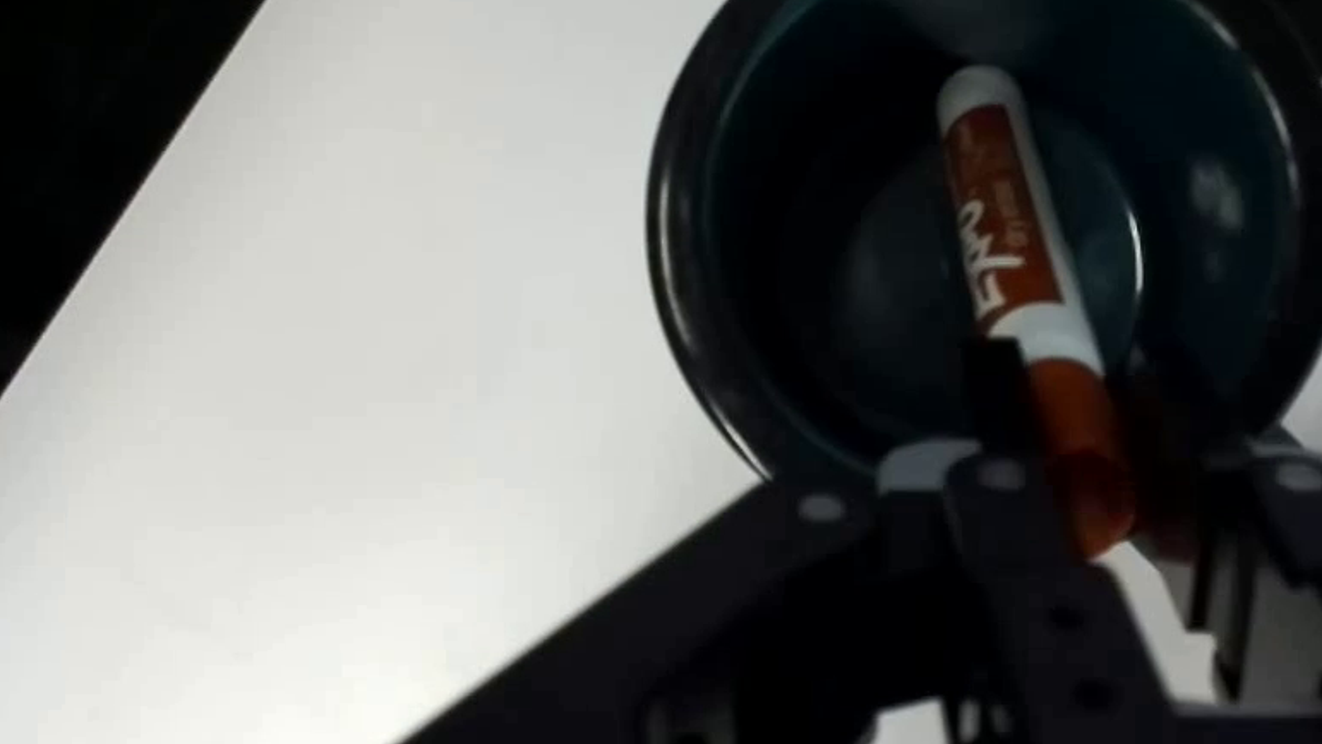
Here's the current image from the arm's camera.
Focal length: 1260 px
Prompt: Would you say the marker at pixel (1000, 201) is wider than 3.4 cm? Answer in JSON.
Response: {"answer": false}

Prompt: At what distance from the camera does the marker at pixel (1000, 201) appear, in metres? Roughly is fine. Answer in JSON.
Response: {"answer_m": 0.21}

